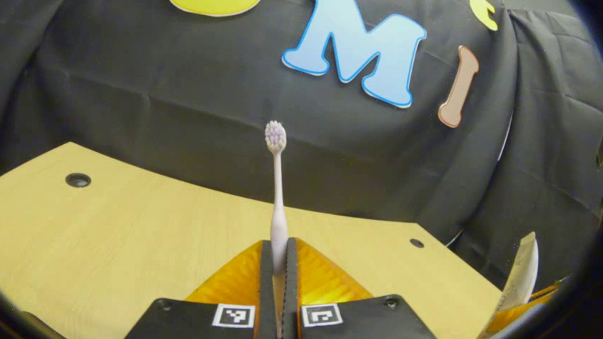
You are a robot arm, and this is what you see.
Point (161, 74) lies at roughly 420 mm from the camera.
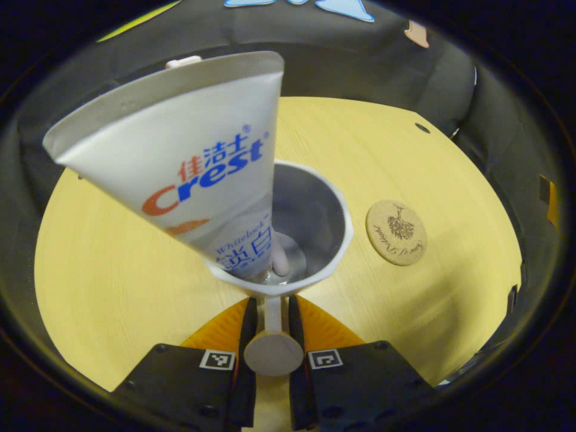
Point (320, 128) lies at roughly 343 mm from the camera.
